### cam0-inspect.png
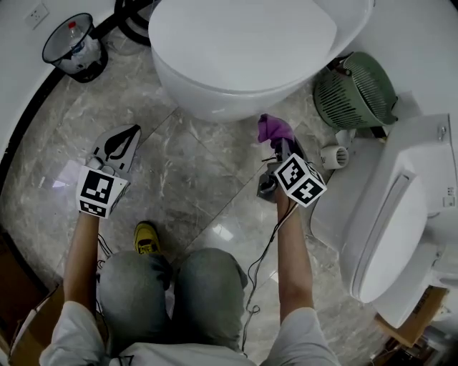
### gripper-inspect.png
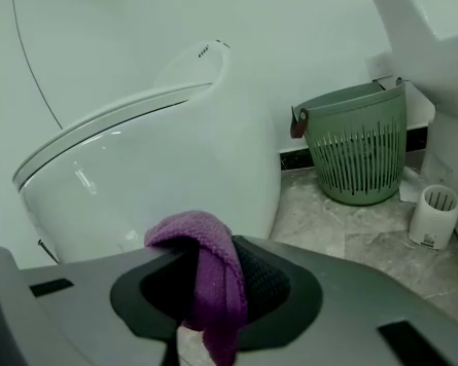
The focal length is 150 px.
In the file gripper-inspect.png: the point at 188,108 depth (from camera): 20.2cm
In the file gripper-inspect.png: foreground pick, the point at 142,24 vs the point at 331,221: the point at 331,221
